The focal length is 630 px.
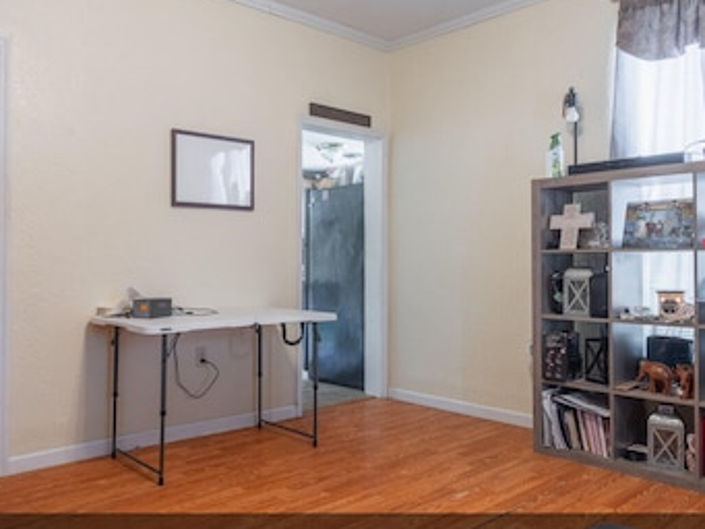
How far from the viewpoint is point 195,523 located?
233cm

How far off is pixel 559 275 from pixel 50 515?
2.79 m

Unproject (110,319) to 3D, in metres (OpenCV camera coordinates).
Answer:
(-1.15, 0.26, 2.84)

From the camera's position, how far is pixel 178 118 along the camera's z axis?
3353 mm

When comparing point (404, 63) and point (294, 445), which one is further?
point (404, 63)

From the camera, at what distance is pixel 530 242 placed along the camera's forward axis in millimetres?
3952

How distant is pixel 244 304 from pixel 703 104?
2584 mm

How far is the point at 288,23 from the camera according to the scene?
3.96 metres

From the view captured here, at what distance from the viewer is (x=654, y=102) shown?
11.8 ft

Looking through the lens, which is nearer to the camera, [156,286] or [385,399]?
[156,286]

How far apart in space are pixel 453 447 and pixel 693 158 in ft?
6.09

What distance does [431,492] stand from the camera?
2.85 metres

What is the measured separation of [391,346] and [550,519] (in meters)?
2.15

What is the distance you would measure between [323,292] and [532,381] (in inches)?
74.8

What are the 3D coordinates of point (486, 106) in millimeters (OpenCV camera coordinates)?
(823, -1013, 4214)

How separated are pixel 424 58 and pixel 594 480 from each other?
286cm

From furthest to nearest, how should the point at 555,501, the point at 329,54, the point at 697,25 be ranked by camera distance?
the point at 329,54 > the point at 697,25 > the point at 555,501

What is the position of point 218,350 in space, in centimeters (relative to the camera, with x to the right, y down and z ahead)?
(-79, 50, 358)

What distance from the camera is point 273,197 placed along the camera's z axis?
12.8ft

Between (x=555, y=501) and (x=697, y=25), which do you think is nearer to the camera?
(x=555, y=501)

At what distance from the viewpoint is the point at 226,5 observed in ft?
11.8

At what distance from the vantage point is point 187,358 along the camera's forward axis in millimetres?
3423

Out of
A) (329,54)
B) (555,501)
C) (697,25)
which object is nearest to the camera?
(555,501)
